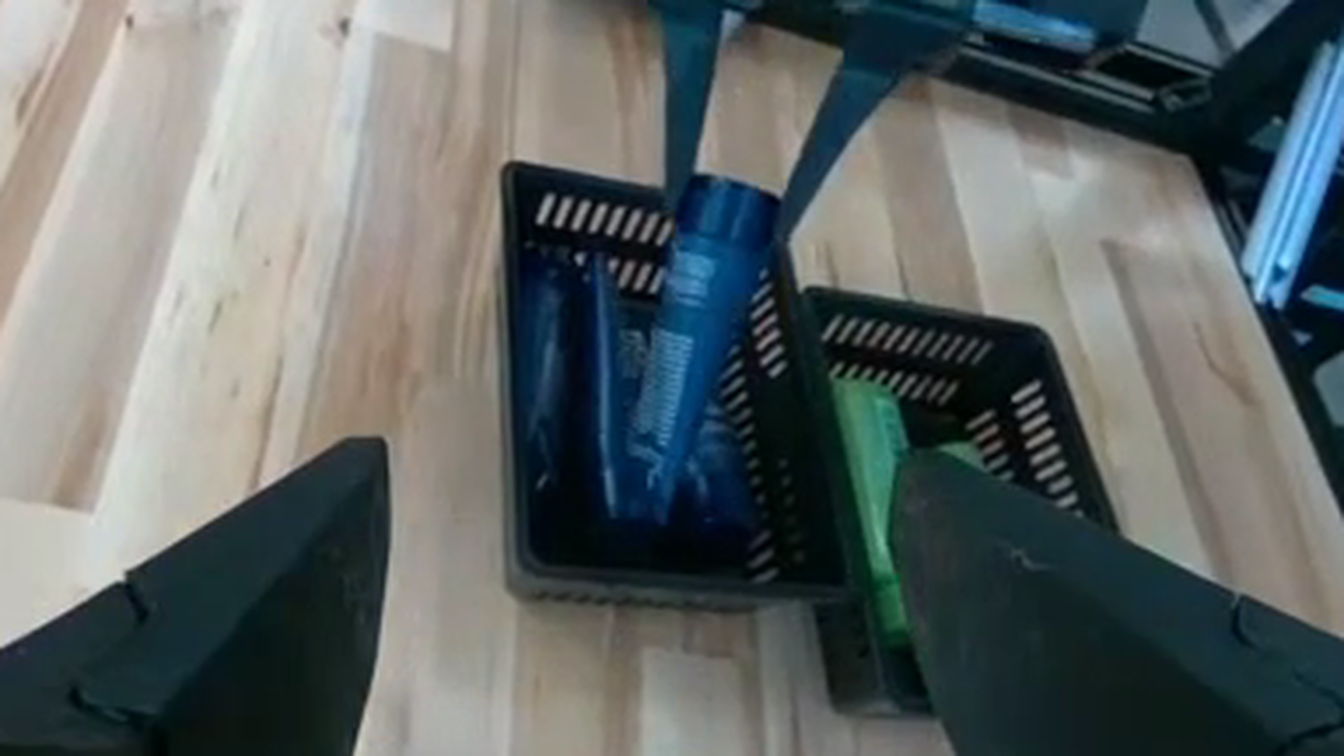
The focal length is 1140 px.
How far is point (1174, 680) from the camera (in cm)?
6.6
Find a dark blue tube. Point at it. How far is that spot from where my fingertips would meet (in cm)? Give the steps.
Where the fingertips would meet: at (647, 515), depth ≈ 11.0 cm
Dark blue tube: at (726, 215), depth ≈ 33.8 cm
Forward = object depth − fingertip depth = 33.8 − 11.0 = 22.8 cm
Right of the fingertips ≈ 4.5 cm
Down from the fingertips ≈ -4.9 cm
Distance = √(forward² + right² + down²) = √(22.8² + 4.5² + (-4.9)²) = 23.8 cm
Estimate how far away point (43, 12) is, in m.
0.447
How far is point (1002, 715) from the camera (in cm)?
8.6
